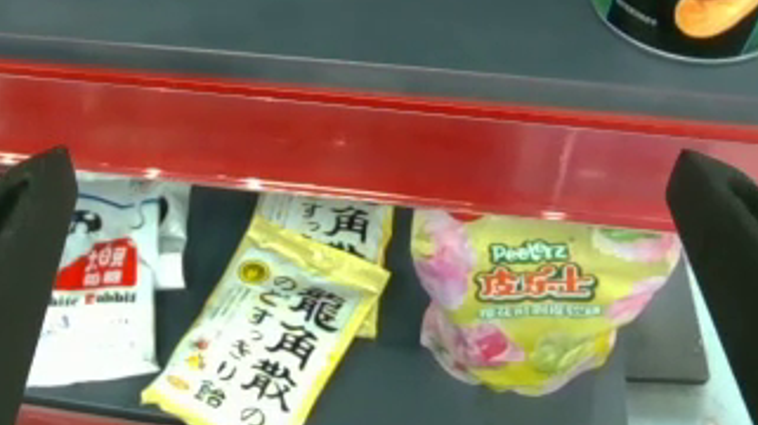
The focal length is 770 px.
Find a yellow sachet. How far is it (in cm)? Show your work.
Location: (242, 381)
Edges: (205, 302), (331, 373)
Apparent size = √((331 - 205)² + (373 - 302)²) = 145 px
Real size ≈ 12.7 cm
Depth = focal length · real size / apparent size = 770 · 12.7 / 145 = 67.4 cm
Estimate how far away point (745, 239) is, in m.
0.10
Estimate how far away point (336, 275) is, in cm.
68.7
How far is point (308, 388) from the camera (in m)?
0.63
